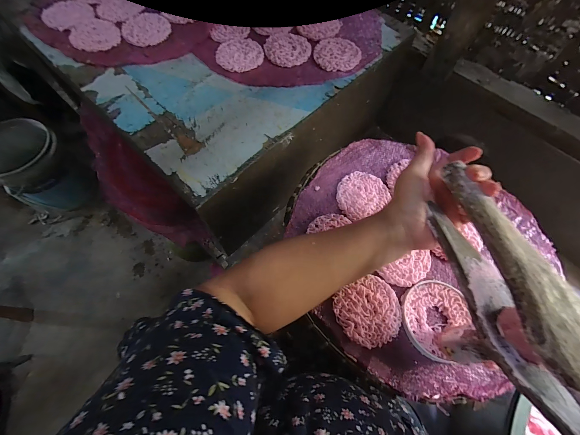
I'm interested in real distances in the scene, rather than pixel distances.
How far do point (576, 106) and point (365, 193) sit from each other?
0.576 m

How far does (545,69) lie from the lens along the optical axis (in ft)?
1.795

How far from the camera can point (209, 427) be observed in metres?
0.133

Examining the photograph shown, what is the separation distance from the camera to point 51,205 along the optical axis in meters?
1.272

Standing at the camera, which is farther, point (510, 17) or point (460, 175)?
point (510, 17)

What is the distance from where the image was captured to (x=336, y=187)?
373 millimetres

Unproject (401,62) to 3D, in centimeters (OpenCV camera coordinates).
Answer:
(22.7, -31.6, 52.1)

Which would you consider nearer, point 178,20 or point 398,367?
point 398,367

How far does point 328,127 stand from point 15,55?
1.377m

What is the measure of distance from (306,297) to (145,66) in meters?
0.445

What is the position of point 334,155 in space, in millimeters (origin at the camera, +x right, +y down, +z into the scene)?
(69, -95, 395)

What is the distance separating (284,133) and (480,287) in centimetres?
29.7

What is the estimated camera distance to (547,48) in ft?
1.723

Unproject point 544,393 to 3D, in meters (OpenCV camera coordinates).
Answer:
(0.190, 0.132, 0.191)

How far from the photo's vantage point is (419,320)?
0.301 meters

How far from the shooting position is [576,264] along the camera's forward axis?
0.552m

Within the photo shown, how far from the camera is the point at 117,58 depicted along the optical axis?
41.6 centimetres

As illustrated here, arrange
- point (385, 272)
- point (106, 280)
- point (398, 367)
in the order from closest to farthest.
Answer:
point (398, 367), point (385, 272), point (106, 280)

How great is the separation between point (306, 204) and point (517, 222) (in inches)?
11.62

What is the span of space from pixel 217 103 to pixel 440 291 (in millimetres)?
407

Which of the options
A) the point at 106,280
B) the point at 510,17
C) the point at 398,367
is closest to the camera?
the point at 398,367

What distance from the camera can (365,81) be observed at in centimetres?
45.5

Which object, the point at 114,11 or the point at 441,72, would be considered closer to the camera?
the point at 114,11
